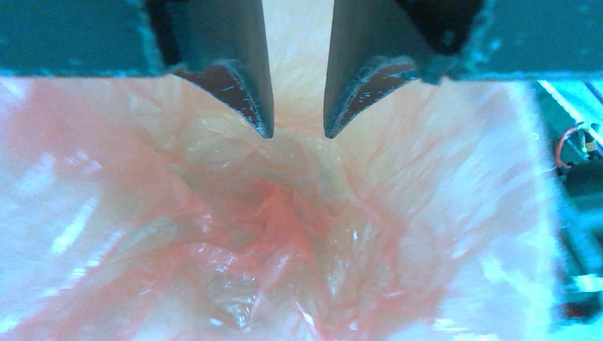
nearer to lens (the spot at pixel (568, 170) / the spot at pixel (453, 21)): The spot at pixel (453, 21).
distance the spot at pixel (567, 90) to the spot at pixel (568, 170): 113 millimeters.
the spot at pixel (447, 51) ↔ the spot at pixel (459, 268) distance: 328 millimeters.
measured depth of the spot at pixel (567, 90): 406 millimeters.
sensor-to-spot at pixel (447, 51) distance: 32 millimeters.
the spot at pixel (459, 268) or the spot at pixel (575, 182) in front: The spot at pixel (459, 268).
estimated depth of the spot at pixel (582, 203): 347 millimeters.
